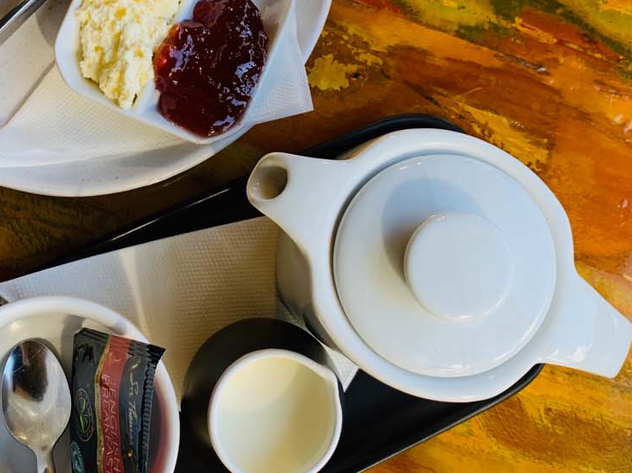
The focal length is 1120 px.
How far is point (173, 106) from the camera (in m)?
0.459
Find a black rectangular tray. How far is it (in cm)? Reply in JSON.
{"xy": [196, 469], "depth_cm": 47.7}
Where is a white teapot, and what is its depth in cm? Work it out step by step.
Position in the image: (437, 266)
Edge pixels: (251, 182), (626, 350)
Size in pixels = √((626 - 251)² + (350 - 182)²) = 411 px
Actual size ≈ 14.6 cm
Depth = focal length · actual size / size in pixels = 1120 · 14.6 / 411 = 39.8 cm
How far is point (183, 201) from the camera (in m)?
0.493
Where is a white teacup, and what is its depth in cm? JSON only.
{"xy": [4, 466], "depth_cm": 43.7}
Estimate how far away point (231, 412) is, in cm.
43.4
